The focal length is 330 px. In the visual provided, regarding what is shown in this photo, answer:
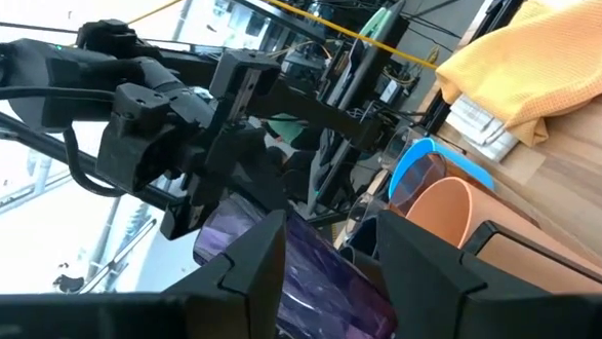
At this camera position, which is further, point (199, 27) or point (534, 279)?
point (199, 27)

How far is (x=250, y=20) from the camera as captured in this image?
403.6 centimetres

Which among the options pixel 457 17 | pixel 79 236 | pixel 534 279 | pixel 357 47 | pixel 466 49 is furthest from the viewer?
pixel 79 236

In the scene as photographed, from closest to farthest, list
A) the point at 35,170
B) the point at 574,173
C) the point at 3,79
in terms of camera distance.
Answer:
the point at 3,79, the point at 574,173, the point at 35,170

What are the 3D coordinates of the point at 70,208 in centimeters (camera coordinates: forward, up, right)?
(352.0, -41.0, -245.9)

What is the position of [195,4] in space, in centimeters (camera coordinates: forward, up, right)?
(373.3, 187.4, -120.2)

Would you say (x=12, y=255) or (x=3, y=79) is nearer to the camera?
(x=3, y=79)

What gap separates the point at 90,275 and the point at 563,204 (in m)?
4.93

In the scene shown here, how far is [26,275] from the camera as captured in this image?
3.30 m

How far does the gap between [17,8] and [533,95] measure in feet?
9.78

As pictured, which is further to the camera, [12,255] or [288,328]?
[12,255]

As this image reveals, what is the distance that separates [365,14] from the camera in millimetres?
1346

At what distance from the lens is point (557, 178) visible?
349 mm

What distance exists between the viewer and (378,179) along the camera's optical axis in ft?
2.81

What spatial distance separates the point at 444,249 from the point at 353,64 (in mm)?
1164

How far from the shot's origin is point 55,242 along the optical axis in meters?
3.51

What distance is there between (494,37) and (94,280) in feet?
15.81

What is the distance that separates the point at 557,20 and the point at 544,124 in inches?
5.13

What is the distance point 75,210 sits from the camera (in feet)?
11.79

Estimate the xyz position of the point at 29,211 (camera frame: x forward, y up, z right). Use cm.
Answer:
(305.6, -38.5, -251.6)

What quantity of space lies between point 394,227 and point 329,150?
1.20m

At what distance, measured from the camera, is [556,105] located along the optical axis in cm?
34.9

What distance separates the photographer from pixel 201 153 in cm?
26.6
